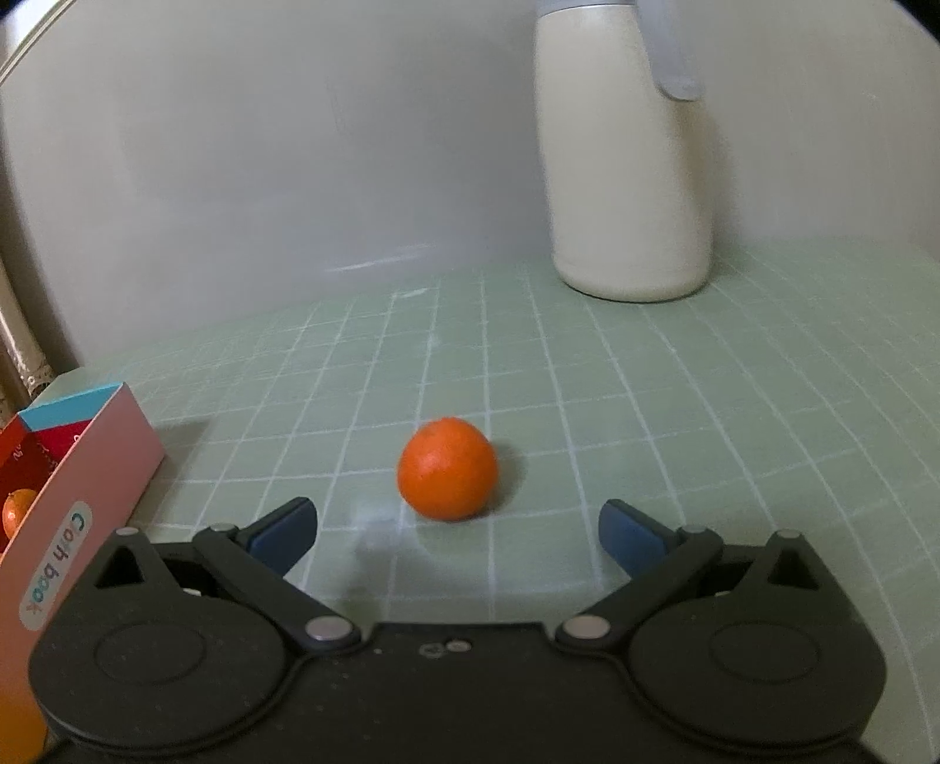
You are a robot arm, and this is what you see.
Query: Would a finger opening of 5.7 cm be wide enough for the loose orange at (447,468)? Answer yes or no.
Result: yes
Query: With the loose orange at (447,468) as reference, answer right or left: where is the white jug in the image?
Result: right
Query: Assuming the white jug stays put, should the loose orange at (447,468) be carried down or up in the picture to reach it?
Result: up
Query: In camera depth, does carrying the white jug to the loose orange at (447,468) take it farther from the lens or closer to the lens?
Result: closer
